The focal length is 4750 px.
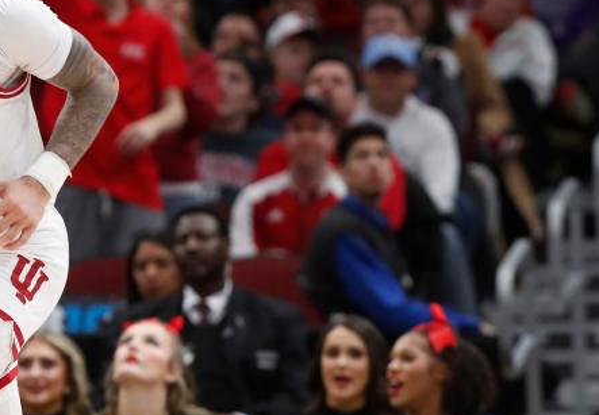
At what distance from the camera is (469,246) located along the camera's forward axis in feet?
81.7

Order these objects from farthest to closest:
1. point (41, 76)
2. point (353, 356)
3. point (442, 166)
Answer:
point (442, 166), point (353, 356), point (41, 76)

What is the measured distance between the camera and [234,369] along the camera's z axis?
70.6ft

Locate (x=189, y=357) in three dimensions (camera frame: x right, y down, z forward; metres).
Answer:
(-0.49, 0.67, 21.27)

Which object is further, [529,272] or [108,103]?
[529,272]

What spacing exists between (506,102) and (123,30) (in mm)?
4428

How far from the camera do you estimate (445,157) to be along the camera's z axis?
80.4ft

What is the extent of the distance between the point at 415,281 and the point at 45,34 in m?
9.69

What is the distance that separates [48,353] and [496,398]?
194 centimetres

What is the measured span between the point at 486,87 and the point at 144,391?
8.19 m

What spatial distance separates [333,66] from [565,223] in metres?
3.72

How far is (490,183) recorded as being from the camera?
84.8 feet

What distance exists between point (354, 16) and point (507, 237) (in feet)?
6.00

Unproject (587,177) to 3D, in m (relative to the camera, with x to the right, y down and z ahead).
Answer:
(1.74, -0.18, 28.76)

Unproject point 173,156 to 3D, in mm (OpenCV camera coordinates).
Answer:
(-656, -268, 24783)

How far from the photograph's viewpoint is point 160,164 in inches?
976

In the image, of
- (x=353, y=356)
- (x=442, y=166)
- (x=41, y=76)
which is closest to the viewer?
(x=41, y=76)

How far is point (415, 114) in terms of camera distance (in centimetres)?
2483

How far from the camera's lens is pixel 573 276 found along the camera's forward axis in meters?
25.0

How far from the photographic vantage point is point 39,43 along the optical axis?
13.4 meters

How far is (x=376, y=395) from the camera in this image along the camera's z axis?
2057 cm

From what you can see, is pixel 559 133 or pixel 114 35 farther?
pixel 559 133

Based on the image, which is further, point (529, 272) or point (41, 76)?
point (529, 272)
